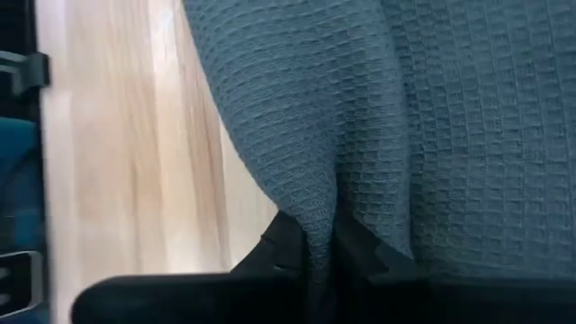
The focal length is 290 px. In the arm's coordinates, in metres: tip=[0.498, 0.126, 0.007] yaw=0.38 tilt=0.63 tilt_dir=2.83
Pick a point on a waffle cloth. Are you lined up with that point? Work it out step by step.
Waffle cloth: at (310, 211)
Spot straight below the gripper: (321, 212)
Offset right in the picture ≈ 0.007 m, ignoring height (the point only appears left of the landing spot because of the viewpoint)
Offset up in the picture ≈ 0.004 m
Picture right, in the arm's axes = (cos(yaw), sin(yaw)) = (cos(0.38), sin(0.38)) = (0.929, 0.371)
Picture up, in the arm's axes = (-sin(yaw), cos(yaw)) = (-0.371, 0.929)
Move = offset right * picture right + offset up * picture up = 0.007 * (0.929, 0.371) + 0.004 * (-0.371, 0.929) = (0.005, 0.006) m
Target = tip + move = (0.498, 0.126) + (0.005, 0.006) = (0.503, 0.132) m
Distance to move = sqrt(0.005^2 + 0.006^2) = 0.008 m
Lined up (within 0.02 m)? 0.008 < 0.02, so yes
